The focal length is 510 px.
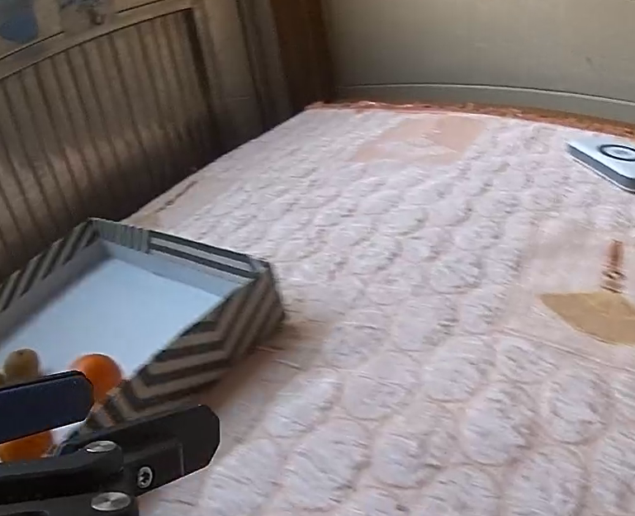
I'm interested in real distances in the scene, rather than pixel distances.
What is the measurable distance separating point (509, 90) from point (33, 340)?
683mm

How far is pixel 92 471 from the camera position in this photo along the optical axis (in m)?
0.087

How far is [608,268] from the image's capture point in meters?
0.262

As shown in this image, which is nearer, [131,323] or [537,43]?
[131,323]

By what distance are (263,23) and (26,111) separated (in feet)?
1.289

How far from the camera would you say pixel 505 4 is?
64.2 cm

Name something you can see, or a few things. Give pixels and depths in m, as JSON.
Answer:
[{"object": "striped-rim tray", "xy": [199, 361], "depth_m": 0.226}]

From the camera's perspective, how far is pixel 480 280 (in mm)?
272

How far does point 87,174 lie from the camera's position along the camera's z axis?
56.1 cm

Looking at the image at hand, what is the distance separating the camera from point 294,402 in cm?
21.7

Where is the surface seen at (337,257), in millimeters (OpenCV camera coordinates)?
(12, 0, 317)

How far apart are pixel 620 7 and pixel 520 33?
0.496ft

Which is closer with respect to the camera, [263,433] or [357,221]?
[263,433]

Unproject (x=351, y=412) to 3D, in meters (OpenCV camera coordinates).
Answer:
(0.014, 0.064, 0.205)

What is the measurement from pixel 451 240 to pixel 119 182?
0.449 m

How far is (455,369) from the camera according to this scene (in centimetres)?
21.5

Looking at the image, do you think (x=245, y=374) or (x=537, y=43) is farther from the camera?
(x=537, y=43)

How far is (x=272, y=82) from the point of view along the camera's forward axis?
78.4 centimetres
